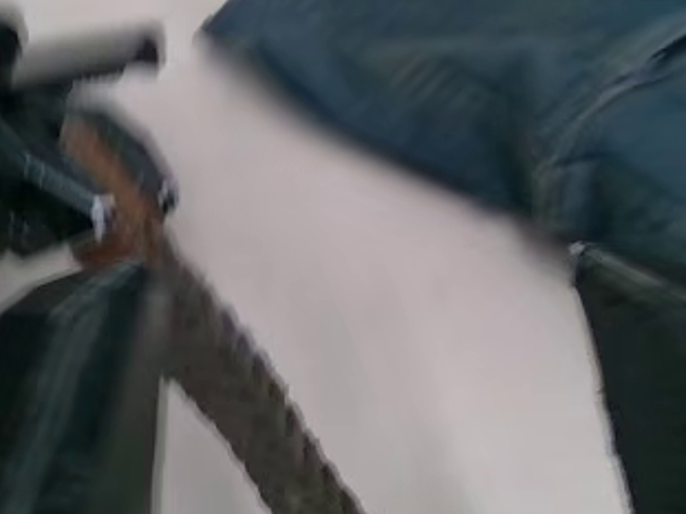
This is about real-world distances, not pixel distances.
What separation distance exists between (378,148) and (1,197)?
7.04 inches

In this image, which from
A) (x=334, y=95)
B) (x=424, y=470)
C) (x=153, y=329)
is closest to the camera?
(x=153, y=329)

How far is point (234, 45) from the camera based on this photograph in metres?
0.418

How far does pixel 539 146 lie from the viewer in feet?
0.919

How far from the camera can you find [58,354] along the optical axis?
2.71 inches

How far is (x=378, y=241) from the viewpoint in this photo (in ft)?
1.033

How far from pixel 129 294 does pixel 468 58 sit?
0.274 metres

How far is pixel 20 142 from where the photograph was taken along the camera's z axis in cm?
19.6

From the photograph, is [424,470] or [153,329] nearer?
[153,329]

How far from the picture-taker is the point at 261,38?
0.409 metres

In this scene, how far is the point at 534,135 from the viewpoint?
0.284 meters

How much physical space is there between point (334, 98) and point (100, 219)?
0.657 ft

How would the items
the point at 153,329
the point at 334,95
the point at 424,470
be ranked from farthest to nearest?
the point at 334,95 → the point at 424,470 → the point at 153,329

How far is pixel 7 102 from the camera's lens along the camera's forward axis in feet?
0.691

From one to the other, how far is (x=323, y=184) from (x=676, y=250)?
0.145m

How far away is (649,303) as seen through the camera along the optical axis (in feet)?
0.265

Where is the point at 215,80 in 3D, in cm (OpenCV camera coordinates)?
(-6.2, -8.5, 41.2)

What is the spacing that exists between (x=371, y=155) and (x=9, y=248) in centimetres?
16.7

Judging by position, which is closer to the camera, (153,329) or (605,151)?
(153,329)

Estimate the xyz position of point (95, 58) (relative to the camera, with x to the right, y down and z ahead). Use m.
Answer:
(-0.067, -0.054, 0.230)

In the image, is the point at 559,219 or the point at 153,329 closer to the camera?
the point at 153,329

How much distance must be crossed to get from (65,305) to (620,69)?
0.243 metres

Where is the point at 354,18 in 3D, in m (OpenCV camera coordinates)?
(0.005, -0.111, 0.400)
